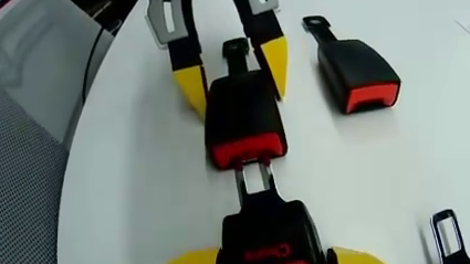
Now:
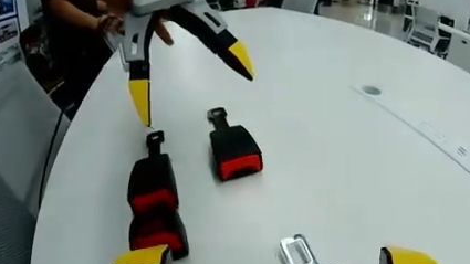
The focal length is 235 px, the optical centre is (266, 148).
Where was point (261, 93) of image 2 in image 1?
[364, 7]
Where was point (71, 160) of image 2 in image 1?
[116, 83]
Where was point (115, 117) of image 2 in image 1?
hidden
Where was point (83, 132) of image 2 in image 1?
[132, 47]
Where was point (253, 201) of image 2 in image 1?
[388, 148]
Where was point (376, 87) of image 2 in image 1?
out of view
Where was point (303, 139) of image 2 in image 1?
[429, 73]
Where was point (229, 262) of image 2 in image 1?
[361, 239]
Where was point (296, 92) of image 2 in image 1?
[404, 14]
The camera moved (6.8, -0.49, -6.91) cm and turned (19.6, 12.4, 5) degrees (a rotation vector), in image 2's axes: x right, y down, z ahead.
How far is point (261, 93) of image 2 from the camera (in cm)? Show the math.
Same point in image 1: (364, 7)
Lens distortion: too large to triangulate
Depth: about 41.5 cm
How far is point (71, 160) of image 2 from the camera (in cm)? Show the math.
Same point in image 1: (116, 83)
Lens distortion: too large to triangulate
Depth: about 28.2 cm
